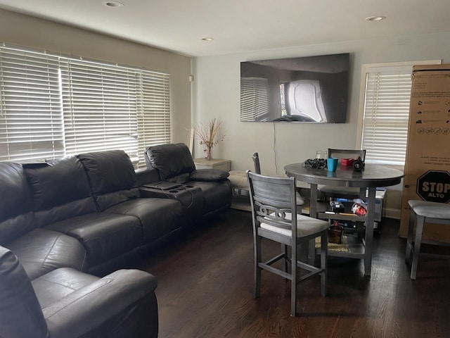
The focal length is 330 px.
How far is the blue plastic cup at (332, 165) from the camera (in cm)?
290.0
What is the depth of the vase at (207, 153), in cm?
549.6
